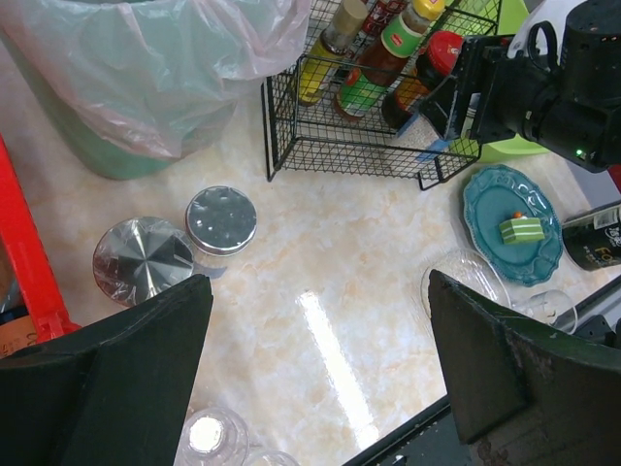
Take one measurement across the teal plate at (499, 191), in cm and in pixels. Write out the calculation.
True span: about 20.0 cm
Edges: (475, 175), (550, 275)
Span in the image = sqrt((550 - 475)^2 + (275 - 175)^2) = 125 px
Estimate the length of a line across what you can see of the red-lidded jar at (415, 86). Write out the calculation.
True span: about 13.8 cm
Edges: (388, 123), (456, 34)
Span in the image = sqrt((456 - 388)^2 + (123 - 34)^2) = 112 px
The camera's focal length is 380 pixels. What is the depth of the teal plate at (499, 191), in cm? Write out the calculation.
Distance = focal length * true span / span in the image = 380 * 20.0 / 125 = 60.8 cm
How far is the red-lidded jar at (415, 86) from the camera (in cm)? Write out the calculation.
Distance = focal length * true span / span in the image = 380 * 13.8 / 112 = 46.8 cm
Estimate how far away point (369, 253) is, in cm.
52.3
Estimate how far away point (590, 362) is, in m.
0.064
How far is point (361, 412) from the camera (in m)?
0.452
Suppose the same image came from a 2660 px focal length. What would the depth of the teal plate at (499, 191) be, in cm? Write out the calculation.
Distance = focal length * true span / span in the image = 2660 * 20.0 / 125 = 425.6 cm
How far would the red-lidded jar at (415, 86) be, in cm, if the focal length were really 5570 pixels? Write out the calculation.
Distance = focal length * true span / span in the image = 5570 * 13.8 / 112 = 686.3 cm
